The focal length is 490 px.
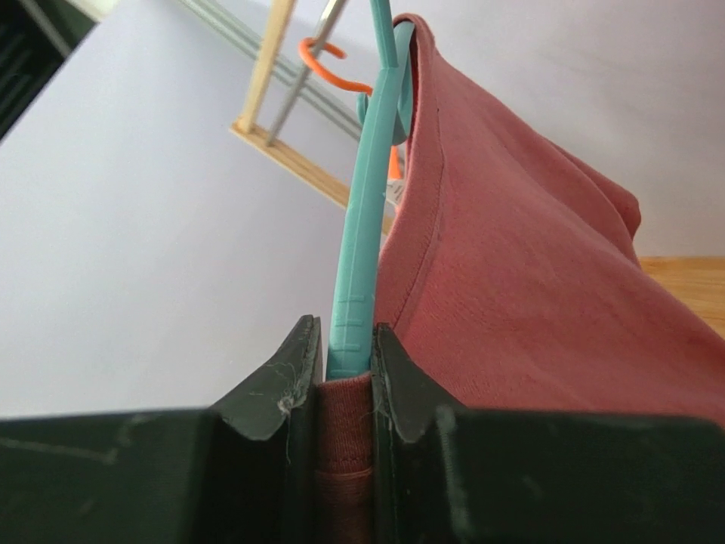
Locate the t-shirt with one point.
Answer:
[555, 295]

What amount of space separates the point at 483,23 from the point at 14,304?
0.82 m

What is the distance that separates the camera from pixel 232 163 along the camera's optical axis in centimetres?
87.8

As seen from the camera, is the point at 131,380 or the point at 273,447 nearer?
the point at 273,447

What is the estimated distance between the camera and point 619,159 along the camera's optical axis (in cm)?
60.1

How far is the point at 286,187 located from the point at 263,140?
1.062 feet

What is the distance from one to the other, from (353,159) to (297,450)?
3.044ft

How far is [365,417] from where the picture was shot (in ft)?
0.33

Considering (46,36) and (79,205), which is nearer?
(79,205)

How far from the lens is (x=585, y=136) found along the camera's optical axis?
601 mm

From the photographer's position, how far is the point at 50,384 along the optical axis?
0.81 metres

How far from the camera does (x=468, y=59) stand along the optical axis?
0.60 meters

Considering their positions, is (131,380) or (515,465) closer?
(515,465)

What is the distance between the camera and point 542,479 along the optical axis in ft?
0.10

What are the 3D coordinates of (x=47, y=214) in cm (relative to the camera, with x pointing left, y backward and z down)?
(52.2, -78.9, -9.6)

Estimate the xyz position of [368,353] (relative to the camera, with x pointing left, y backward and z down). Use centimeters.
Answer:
(-0.1, -11.3, 1.9)

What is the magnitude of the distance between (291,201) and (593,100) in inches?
21.36

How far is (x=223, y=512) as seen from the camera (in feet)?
0.14
